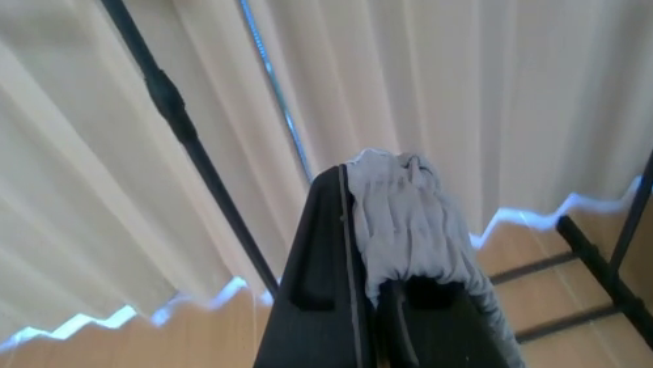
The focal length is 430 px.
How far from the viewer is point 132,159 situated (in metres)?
0.91

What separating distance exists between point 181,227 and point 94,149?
0.986 ft

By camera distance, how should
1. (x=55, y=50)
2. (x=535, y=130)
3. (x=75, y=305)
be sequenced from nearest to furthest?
(x=55, y=50) → (x=535, y=130) → (x=75, y=305)

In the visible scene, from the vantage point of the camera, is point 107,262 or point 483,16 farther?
point 107,262

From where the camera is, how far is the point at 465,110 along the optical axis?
0.93m

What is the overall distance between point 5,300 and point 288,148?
0.98 meters

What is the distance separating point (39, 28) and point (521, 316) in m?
1.18

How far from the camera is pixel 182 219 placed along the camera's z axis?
106.6 centimetres

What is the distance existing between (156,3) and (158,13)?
1.7 cm

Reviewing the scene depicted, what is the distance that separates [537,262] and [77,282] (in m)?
1.26

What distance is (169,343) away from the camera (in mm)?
1246

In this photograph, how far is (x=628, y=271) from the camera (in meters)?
1.06

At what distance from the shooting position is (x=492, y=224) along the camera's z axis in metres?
1.24

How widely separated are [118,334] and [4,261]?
398 millimetres

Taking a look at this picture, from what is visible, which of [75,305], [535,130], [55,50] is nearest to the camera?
[55,50]

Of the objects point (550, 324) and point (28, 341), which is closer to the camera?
point (550, 324)

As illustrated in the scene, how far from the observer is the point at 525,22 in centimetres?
83.5

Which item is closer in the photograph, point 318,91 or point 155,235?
point 318,91

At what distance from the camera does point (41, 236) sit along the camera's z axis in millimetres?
1029

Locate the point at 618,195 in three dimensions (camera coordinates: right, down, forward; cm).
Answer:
(81.7, 3.4, 119.2)

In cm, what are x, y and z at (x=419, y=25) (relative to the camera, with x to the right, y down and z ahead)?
(17.7, -30.1, 82.2)

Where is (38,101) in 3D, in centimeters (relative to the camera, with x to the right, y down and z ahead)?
(-52.9, -15.2, 78.5)

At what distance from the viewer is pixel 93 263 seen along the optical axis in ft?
3.66
